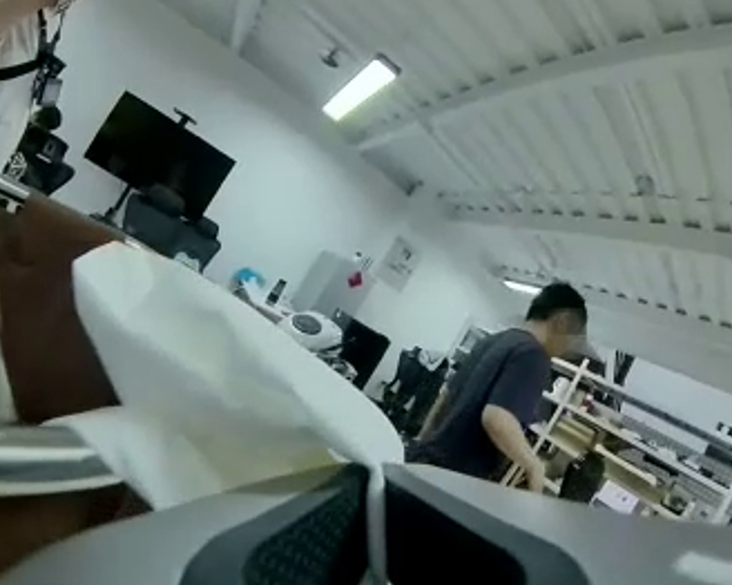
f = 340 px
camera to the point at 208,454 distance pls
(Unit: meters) 0.122 meters.
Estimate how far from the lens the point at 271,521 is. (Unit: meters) 0.064 meters or so.
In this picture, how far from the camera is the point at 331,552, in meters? 0.076 meters or so.
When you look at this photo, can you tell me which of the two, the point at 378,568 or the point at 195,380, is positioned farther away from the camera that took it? That's the point at 195,380.
